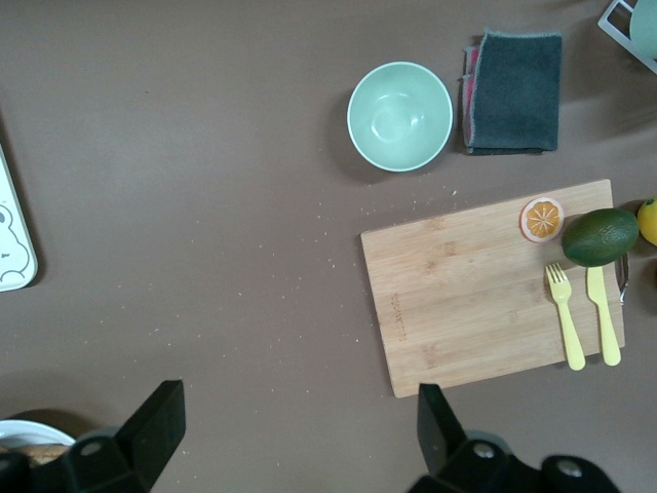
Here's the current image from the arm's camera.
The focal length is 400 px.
width across the orange slice at [541, 218] (mm) ... 56
